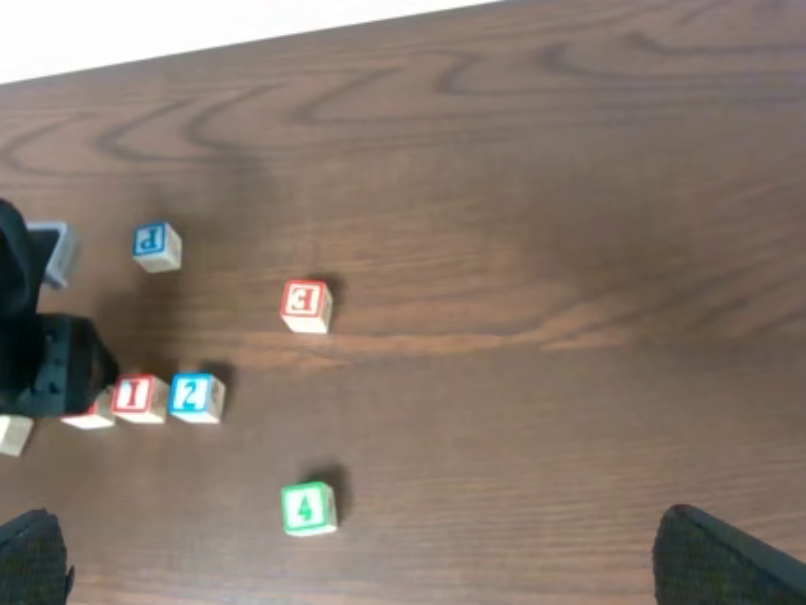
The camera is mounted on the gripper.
> Which half of a non-mirrored copy of this photo contains the blue-faced cube at (196,389), left or right?
left
> Relative to the gripper, which way, right or left in the camera view, is the wooden cube at (142,391)'s sideways misalignment?
left
